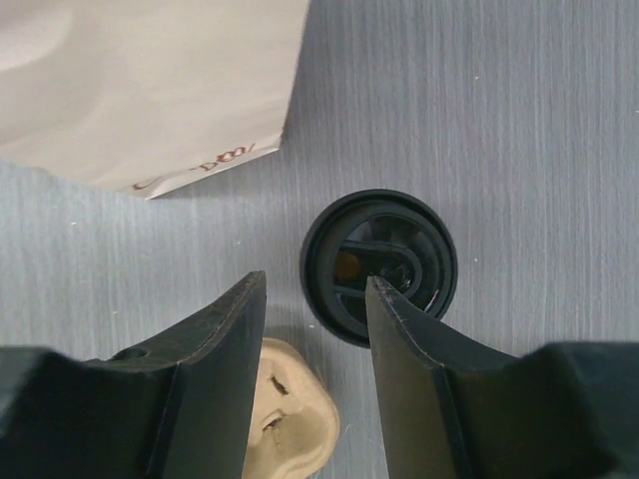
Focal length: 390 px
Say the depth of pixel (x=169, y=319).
I'd say 314 mm.

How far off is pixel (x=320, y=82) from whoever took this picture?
Estimated at 315 mm.

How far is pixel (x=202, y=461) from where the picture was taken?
Roughly 77 mm from the viewpoint.

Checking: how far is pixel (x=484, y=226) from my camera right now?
338 mm from the camera.

